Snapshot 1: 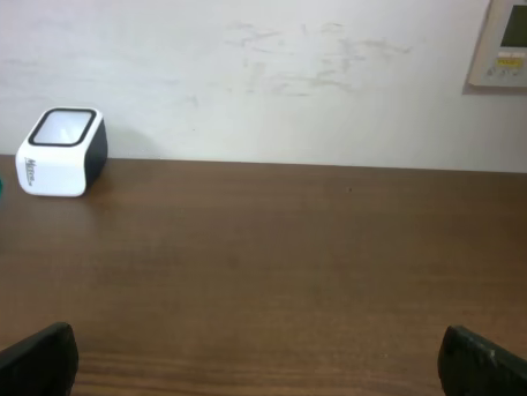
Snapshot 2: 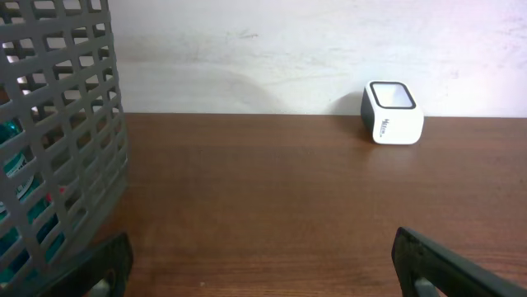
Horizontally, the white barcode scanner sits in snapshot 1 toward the left.
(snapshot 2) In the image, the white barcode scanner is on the right.
